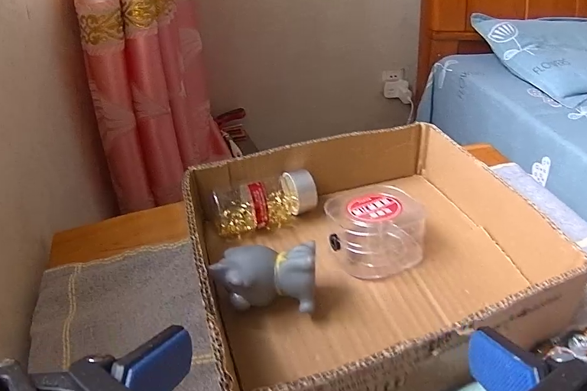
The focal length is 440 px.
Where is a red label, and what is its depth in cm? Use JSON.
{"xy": [376, 207], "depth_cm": 35.4}
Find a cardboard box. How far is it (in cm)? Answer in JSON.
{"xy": [350, 375], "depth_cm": 21.5}
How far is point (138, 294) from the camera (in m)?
0.350
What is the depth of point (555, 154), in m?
0.854
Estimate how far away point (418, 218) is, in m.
0.348
